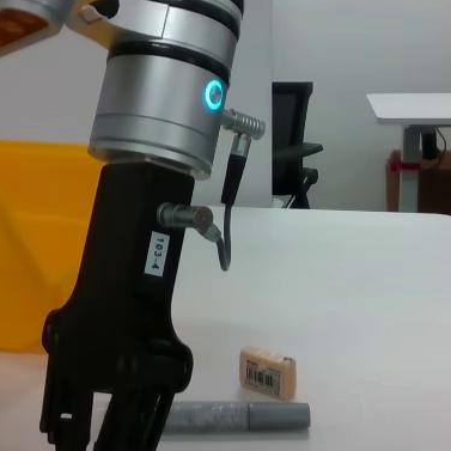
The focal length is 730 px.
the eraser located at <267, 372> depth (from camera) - 42 cm
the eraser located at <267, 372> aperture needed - 3 cm
